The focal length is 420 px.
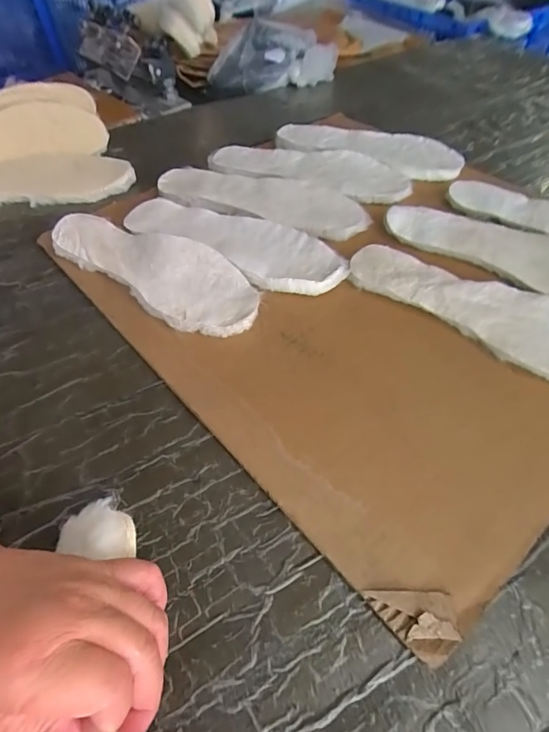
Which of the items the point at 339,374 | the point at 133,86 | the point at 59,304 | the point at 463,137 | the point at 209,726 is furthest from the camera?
the point at 133,86

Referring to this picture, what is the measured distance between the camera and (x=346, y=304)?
1.454ft

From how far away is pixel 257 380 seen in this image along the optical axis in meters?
0.38

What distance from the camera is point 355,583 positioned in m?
0.28

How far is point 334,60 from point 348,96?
0.294ft

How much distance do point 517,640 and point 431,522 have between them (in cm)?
8.1

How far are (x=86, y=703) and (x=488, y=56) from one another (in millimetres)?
1168

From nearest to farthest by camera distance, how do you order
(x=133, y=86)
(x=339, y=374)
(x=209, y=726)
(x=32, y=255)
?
(x=209, y=726), (x=339, y=374), (x=32, y=255), (x=133, y=86)

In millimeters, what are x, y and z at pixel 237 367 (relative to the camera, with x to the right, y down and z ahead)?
(-35, 2, 394)

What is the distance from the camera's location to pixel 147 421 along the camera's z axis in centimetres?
36.9

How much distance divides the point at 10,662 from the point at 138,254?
40.0 centimetres

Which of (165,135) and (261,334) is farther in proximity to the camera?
(165,135)

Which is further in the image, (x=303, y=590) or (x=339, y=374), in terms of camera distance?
(x=339, y=374)

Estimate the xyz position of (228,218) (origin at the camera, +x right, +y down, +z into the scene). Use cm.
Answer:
(-5.7, -18.3, 51.9)

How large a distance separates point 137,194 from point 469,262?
0.44 m

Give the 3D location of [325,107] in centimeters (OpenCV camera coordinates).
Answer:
(9.5, -47.8, 77.7)

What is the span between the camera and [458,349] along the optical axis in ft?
1.32

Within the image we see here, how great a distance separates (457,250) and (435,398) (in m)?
0.20

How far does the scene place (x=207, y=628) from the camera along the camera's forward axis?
271 millimetres

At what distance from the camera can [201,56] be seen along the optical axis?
82.1 centimetres

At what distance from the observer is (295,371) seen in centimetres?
39.2

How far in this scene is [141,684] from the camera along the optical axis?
19.9cm

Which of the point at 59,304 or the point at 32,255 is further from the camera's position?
the point at 32,255
